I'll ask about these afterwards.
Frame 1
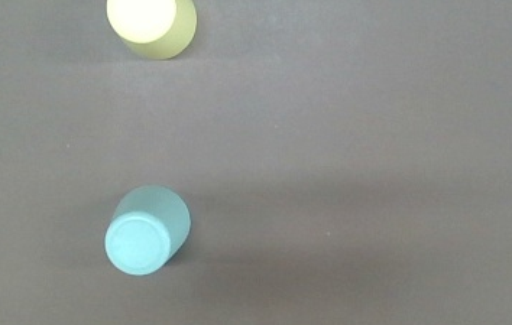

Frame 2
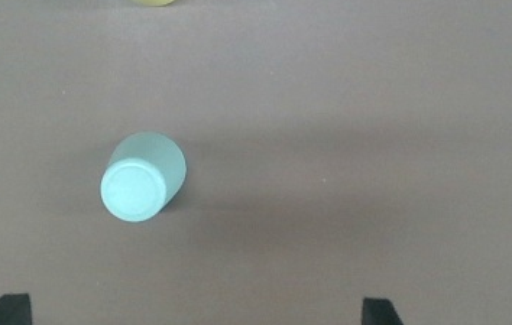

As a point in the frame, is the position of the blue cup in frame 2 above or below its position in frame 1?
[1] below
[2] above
2
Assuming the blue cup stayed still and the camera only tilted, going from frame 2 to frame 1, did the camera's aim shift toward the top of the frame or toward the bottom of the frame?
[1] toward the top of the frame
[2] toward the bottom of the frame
1
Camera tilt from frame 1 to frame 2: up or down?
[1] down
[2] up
1
